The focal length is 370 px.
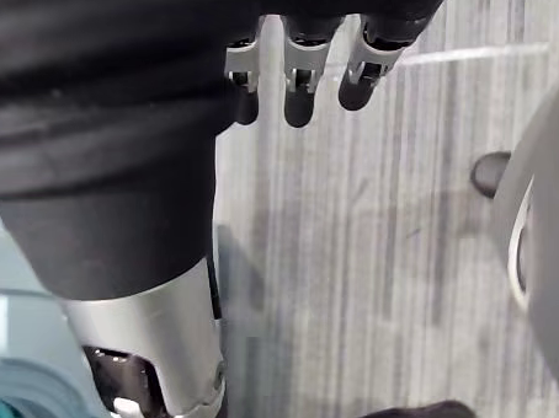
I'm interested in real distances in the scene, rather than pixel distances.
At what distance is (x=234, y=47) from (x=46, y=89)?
0.093 meters

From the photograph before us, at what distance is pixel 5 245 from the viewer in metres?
0.316

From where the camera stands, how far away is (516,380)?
52.0cm

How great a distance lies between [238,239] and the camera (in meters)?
0.661

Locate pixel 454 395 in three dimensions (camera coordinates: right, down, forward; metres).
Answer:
(0.244, 0.260, 0.546)

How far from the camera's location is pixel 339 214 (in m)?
0.597

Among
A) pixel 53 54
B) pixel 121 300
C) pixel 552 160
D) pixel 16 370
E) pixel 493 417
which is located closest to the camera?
pixel 53 54

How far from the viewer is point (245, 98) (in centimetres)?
15.7

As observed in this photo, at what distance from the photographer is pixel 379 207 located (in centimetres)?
57.6

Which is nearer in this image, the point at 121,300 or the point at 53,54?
the point at 53,54

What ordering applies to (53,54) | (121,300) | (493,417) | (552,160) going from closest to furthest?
1. (53,54)
2. (121,300)
3. (552,160)
4. (493,417)

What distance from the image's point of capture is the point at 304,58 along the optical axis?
0.146 m

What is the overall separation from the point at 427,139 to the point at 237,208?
0.327m

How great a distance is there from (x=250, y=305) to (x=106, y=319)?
606 mm

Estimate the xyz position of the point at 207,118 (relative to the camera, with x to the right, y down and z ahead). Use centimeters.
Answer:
(-1.2, -1.5, 6.0)

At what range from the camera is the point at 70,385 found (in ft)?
1.267

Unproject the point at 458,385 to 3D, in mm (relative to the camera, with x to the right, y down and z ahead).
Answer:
(248, 245, 545)

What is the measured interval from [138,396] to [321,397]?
1.993ft

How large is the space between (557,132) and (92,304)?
170mm

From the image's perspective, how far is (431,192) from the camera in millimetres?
550

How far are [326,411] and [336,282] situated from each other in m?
0.207

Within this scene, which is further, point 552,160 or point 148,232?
point 552,160

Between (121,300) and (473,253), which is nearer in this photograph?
(121,300)
